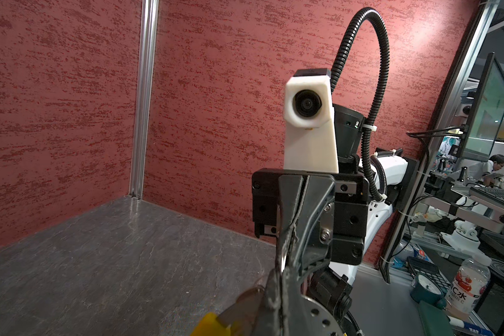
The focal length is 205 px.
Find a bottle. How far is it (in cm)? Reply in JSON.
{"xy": [471, 284], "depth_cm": 60.7}
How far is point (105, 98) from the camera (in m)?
0.644
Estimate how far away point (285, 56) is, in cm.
68.7
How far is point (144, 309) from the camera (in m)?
0.432
